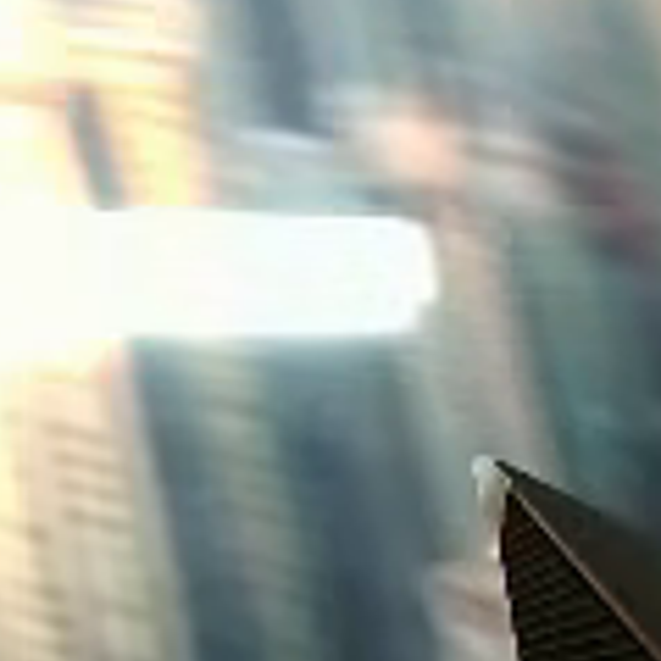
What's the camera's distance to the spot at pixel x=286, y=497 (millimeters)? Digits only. 453
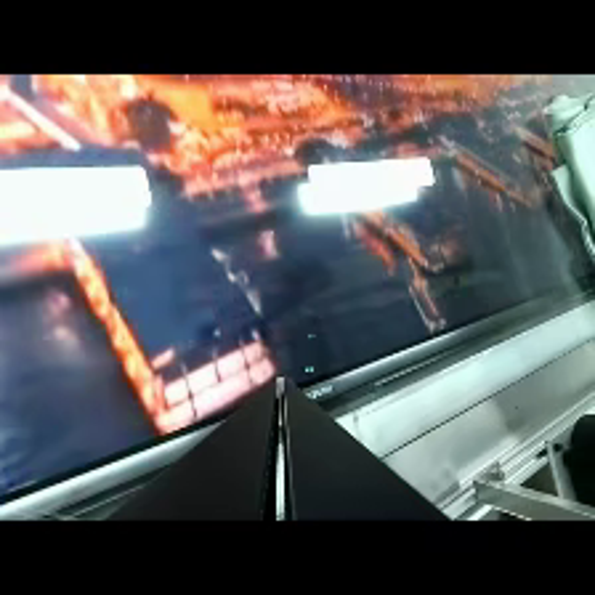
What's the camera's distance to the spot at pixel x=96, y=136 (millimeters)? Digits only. 340
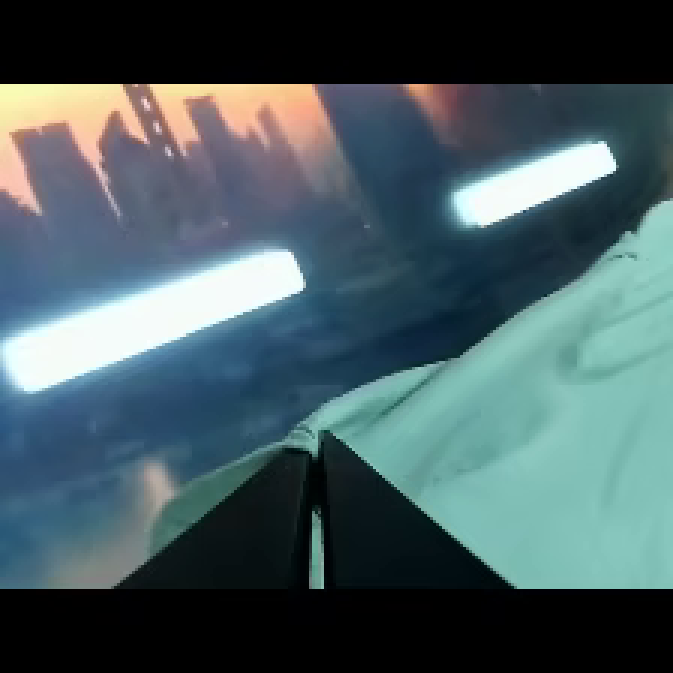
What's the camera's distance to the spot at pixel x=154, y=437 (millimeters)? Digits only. 435
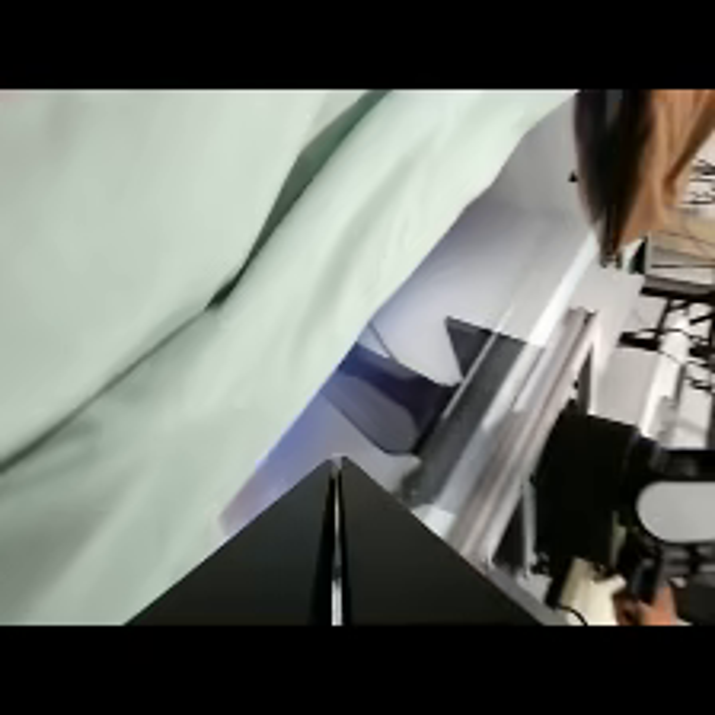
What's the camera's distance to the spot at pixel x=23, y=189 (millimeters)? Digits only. 179
